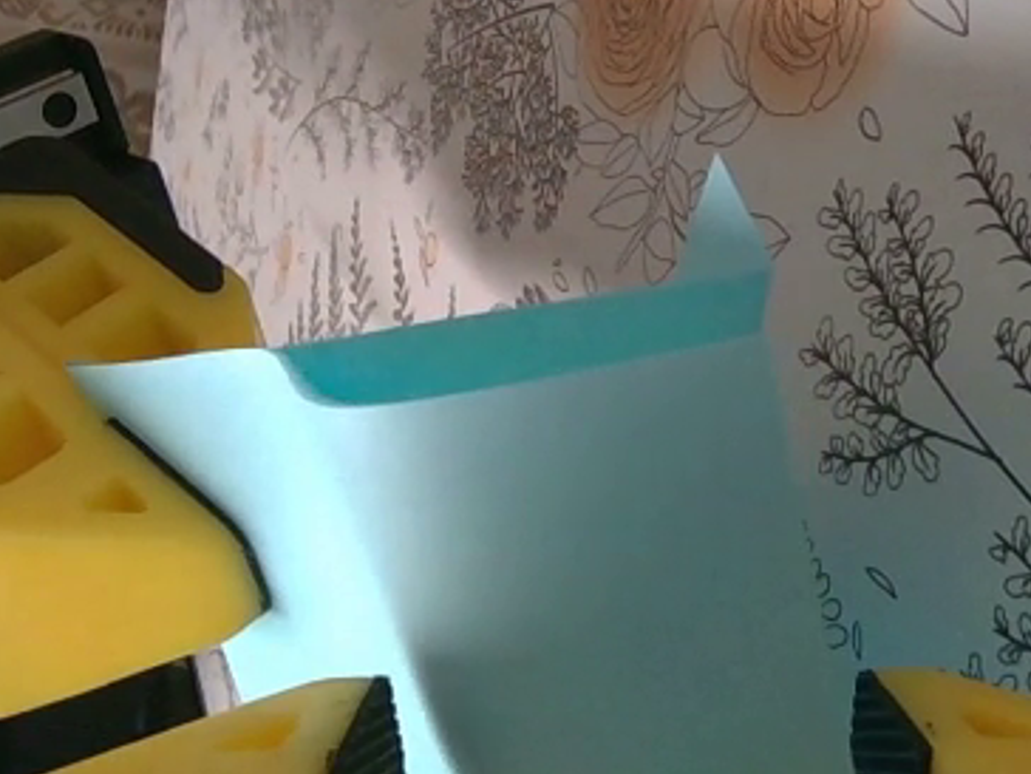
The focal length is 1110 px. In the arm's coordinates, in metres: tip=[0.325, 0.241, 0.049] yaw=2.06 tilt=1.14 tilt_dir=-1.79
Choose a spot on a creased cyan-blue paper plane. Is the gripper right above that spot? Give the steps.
Creased cyan-blue paper plane: pixel (528, 514)
Spot straight below the gripper: (716, 713)
Offset right in the picture ≈ -0.004 m
Offset up in the picture ≈ 0.017 m
Picture right, in the arm's axes = (cos(yaw), sin(yaw)) = (cos(2.06), sin(2.06)) = (-0.470, 0.883)
Picture up, in the arm's axes = (-sin(yaw), cos(yaw)) = (-0.883, -0.470)
Move = offset right · picture right + offset up · picture up = -0.004 · (-0.470, 0.883) + 0.017 · (-0.883, -0.470) = (-0.013, -0.012) m
New position = tip + move = (0.325, 0.241) + (-0.013, -0.012) = (0.312, 0.229) m
Length of the move = √((-0.013)² + (-0.012)²) = 0.018 m
Lined up (within 0.02 m)? 0.018 < 0.02, so yes
